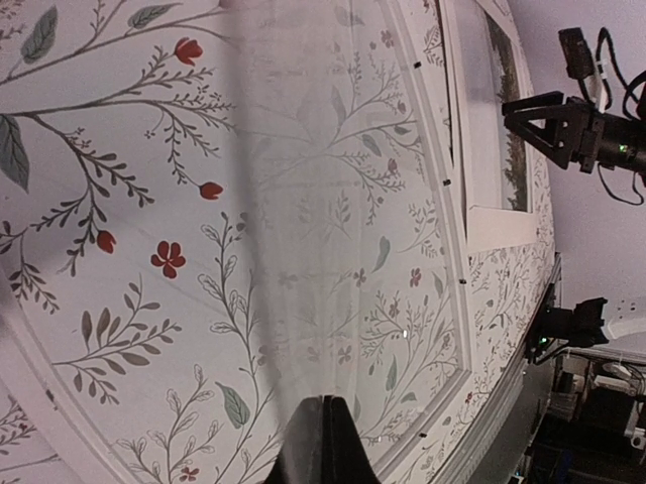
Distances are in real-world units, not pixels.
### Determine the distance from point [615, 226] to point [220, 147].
0.815m.

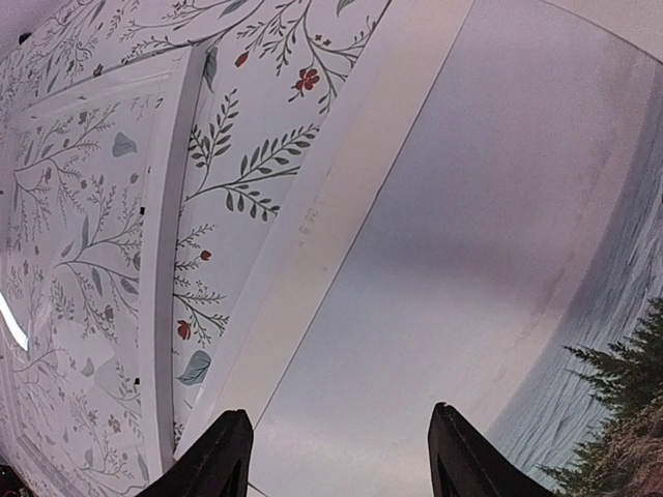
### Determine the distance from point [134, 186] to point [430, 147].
0.183m.

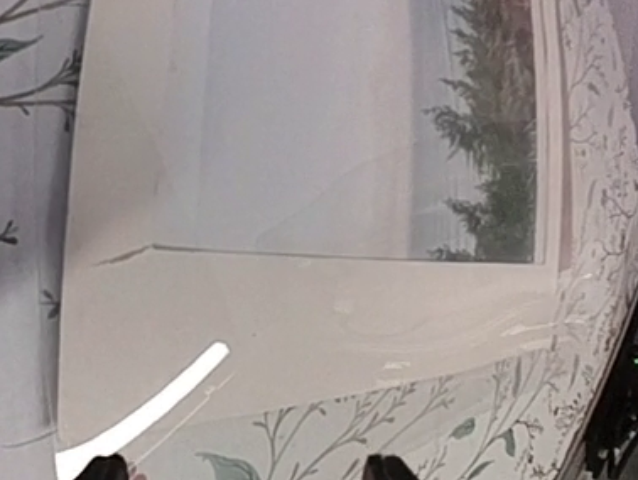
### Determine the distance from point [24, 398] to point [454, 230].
0.190m.

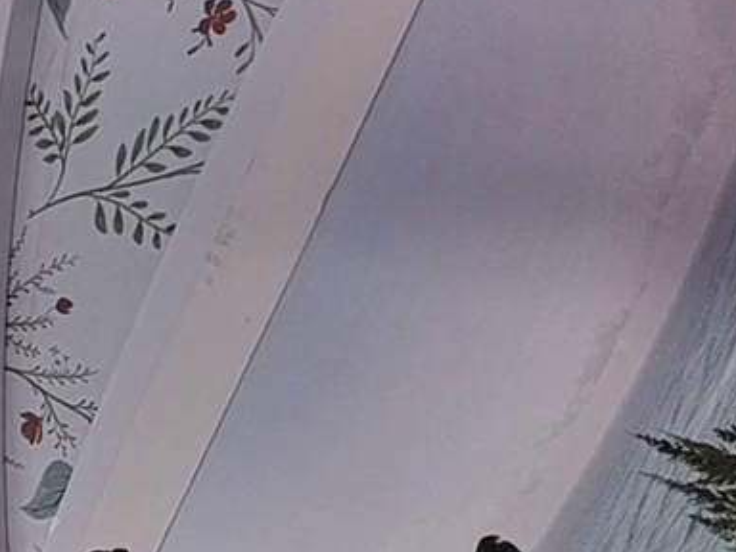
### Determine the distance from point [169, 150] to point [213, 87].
0.024m.

